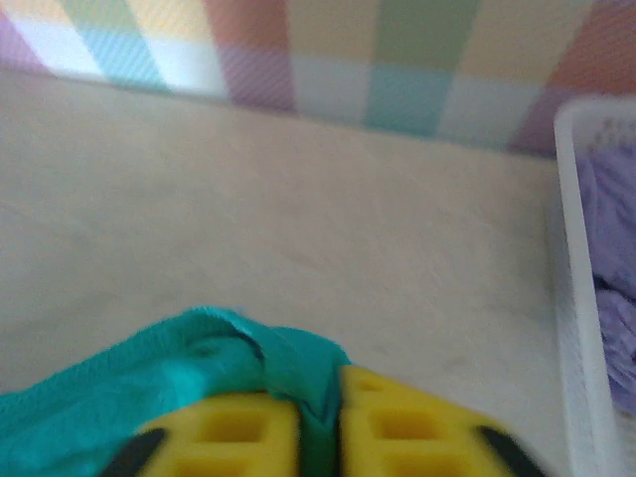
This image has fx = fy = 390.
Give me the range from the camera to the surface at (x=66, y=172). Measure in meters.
Roughly 0.455m from the viewpoint.
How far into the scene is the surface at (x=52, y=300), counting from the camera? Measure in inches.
About 15.2in from the camera.
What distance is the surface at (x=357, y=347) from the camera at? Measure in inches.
Estimated at 14.1in.
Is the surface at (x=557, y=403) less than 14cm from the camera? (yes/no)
No.
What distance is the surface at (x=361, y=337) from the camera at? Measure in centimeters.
Its depth is about 36.3cm.
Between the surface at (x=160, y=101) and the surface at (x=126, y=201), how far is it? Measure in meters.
About 0.149m apart.
